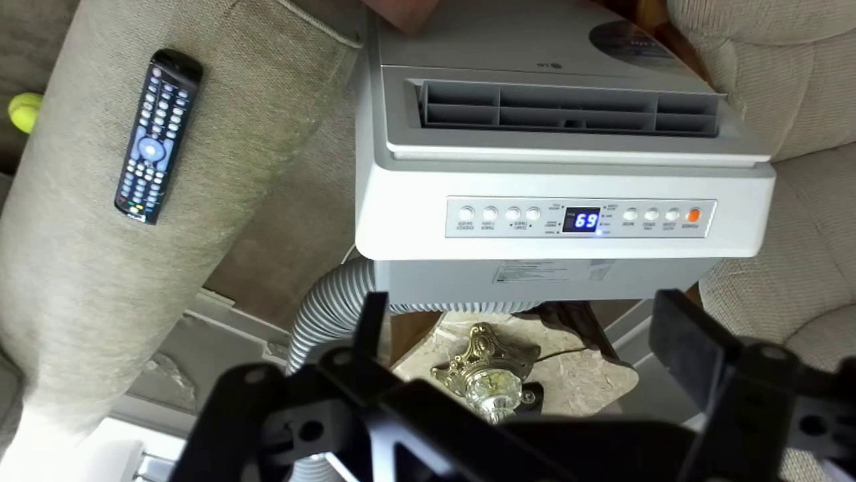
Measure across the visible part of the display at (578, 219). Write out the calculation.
Real size ~ 3.9 cm
Edge pixels: (564, 219), (598, 219)
Apparent size = 598 - 564 = 34 px
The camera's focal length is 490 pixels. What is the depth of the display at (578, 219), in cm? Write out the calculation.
Distance = focal length * real size / apparent size = 490 * 3.9 / 34 = 56.2 cm
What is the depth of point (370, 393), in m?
0.10
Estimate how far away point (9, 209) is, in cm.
68.0
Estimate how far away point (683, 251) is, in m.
0.58
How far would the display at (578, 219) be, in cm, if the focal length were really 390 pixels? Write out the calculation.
Distance = focal length * real size / apparent size = 390 * 3.9 / 34 = 44.7 cm
